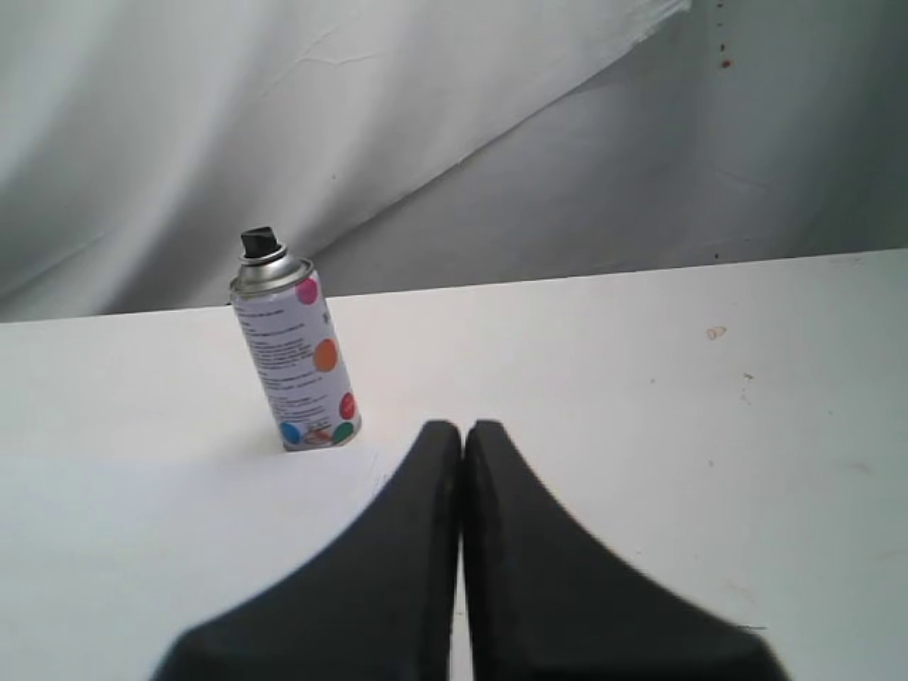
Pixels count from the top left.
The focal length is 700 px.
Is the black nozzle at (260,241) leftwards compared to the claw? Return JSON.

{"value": true}

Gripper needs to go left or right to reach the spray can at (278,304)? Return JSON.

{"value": "left"}

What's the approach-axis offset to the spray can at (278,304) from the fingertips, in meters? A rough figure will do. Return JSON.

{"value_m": 0.33}

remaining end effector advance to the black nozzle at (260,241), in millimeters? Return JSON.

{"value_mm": 350}

